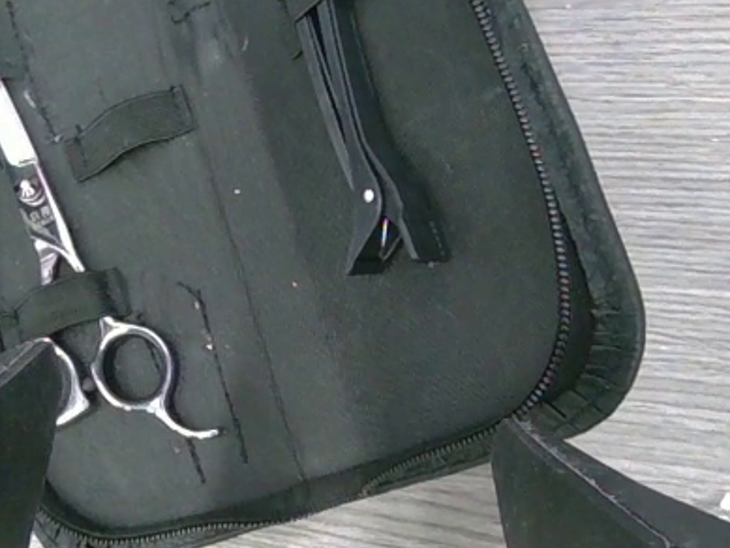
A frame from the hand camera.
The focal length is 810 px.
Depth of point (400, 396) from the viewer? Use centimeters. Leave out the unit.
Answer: 21.4
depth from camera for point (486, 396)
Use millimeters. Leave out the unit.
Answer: 195
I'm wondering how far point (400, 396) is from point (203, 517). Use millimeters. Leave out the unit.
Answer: 69
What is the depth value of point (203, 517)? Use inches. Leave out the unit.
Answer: 8.9
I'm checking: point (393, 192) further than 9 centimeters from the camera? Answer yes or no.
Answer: yes
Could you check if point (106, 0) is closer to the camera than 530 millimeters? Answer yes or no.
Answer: yes
